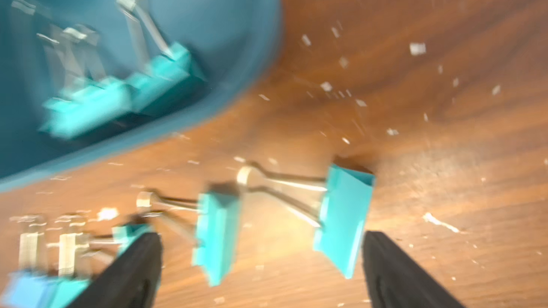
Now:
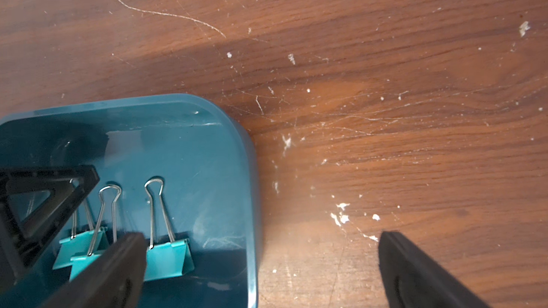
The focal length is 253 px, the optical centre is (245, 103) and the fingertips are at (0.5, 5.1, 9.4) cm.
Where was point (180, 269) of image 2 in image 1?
[183, 70]
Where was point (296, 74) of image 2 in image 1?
out of view
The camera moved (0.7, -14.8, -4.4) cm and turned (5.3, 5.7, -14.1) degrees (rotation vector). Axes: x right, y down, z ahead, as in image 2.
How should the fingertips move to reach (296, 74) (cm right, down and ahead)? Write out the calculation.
Same point in image 1: out of view, so can't triangulate
Depth by eye ≈ 21.9 cm
Right of the camera ≈ 4.4 cm
Down from the camera ≈ -2.3 cm
From the fingertips = (right, down, depth) - fingertips = (4.4, -2.3, 21.9) - (0.5, 5.1, 9.4) = (3.9, -7.4, 12.5) cm
Would the fingertips close on that exact spot? no
